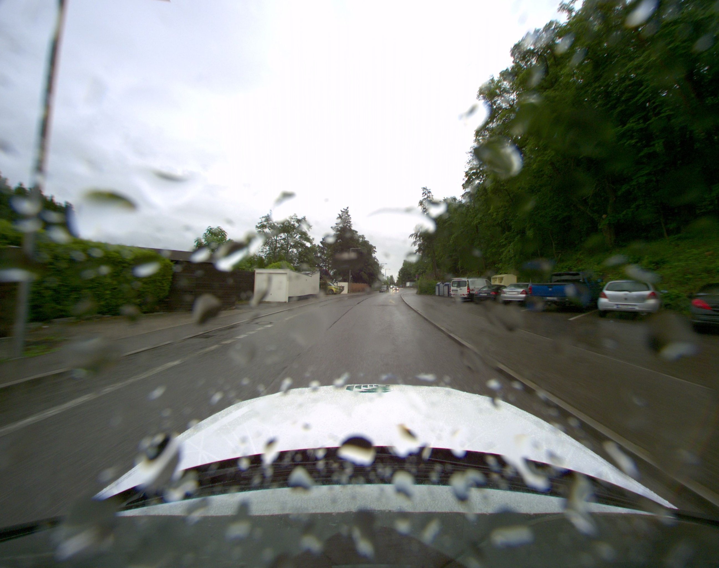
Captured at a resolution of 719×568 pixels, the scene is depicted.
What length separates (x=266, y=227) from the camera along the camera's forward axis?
49812 millimetres

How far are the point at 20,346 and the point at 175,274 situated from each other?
9.14 m

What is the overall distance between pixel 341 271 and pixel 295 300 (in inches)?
1797

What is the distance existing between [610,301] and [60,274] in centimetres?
1894

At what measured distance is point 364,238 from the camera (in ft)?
228

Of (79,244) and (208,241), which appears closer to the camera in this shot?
(79,244)

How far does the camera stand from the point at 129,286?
1066cm

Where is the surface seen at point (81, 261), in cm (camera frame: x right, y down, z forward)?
(-924, -68, 877)

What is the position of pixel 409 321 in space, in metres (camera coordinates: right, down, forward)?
(1.83, 1.55, 10.94)

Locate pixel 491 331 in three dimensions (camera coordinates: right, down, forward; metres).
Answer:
(3.82, 1.44, 8.06)

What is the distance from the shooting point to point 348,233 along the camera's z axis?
63476 millimetres

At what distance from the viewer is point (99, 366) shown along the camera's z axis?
16.6 ft

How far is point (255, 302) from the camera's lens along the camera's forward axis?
19322mm

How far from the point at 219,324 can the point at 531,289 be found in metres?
14.1

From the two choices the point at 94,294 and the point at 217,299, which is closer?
the point at 94,294

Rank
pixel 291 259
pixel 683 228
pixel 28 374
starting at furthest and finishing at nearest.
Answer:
1. pixel 291 259
2. pixel 683 228
3. pixel 28 374

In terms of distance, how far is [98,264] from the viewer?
9313 millimetres

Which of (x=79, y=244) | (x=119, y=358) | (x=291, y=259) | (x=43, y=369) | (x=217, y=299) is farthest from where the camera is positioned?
(x=291, y=259)

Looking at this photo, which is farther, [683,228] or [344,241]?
[344,241]

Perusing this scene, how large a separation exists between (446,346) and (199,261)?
13309mm

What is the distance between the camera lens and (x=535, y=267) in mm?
24747

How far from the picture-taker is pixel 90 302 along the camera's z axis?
30.2 feet

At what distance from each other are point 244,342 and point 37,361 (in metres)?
3.58
